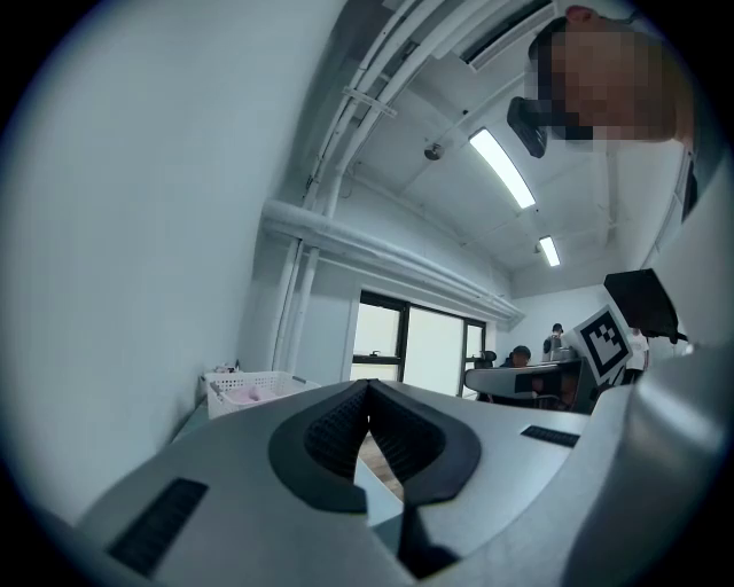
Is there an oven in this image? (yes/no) No.
Roughly how far is the point at x=430, y=303 from the point at x=219, y=217 in the actual scene in m? Reply in plain English. The Euclidean distance from the point at x=430, y=303 to the point at x=219, y=217 measures 2.67 m.
When you look at this picture and think about how far things are from the camera, which would you say is nearer, the point at x=403, y=311 or the point at x=516, y=248? Reply in plain English. Of the point at x=403, y=311 and the point at x=516, y=248, the one in front from the camera's view is the point at x=403, y=311.
